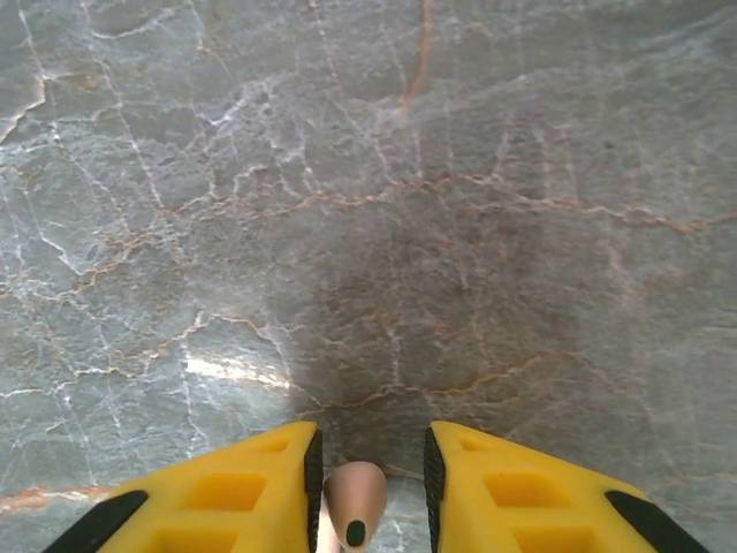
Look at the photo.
(1) The grey tabletop at (369, 207) is how far from the camera?
Solution: Approximately 0.086 m.
(2) Point (48, 440): less than 0.07 m from camera?
Solution: no
(3) Camera distance of the pale pink earbud at (355, 507)?
Solution: Maybe 0.090 m.
(4) What distance separates the grey tabletop at (369, 207) from the pale pink earbud at (355, 507)?
Solution: It comes to 0.060 m.
(5) How far away from the viewer does point (199, 100) sit?
Solution: About 0.088 m.
(6) Between point (476, 195) and point (199, 100), how far is it?
Solution: I'd say 0.057 m.
